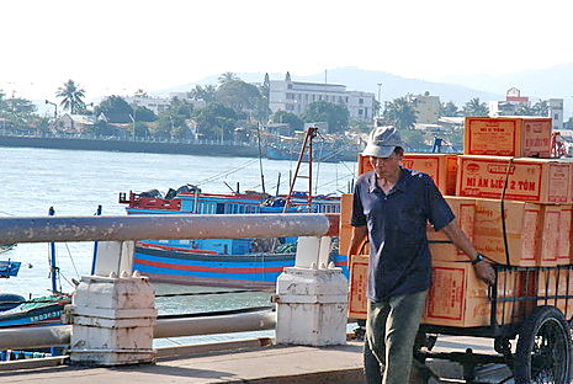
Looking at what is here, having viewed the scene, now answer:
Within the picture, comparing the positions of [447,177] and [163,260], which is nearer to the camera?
[447,177]

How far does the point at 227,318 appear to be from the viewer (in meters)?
10.2

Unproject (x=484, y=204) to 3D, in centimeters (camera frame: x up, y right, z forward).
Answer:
(-8, 126, 875)

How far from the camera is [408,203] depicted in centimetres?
841

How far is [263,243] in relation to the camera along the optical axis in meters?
64.0

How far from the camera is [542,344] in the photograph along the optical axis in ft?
29.8

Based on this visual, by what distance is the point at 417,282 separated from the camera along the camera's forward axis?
8.40 m

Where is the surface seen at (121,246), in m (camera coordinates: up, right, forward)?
(-0.36, -1.09, 9.22)

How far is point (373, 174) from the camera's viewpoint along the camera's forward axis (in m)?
8.61

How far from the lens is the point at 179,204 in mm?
68668

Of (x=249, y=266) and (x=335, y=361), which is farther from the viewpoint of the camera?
(x=249, y=266)

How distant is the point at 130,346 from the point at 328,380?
1.37m

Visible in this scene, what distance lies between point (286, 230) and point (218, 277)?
53397 millimetres

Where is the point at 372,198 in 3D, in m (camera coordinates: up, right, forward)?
(-0.04, 0.53, 8.53)

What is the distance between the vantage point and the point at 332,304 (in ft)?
34.7

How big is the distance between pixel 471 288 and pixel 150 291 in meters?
2.20

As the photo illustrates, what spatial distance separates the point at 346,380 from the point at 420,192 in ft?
5.92

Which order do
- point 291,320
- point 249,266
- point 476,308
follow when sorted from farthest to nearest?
point 249,266 → point 291,320 → point 476,308

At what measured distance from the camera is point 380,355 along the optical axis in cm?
856

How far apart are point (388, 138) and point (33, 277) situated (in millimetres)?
68886

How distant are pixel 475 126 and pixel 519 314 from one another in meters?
1.28

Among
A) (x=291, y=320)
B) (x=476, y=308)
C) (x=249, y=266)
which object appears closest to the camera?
(x=476, y=308)
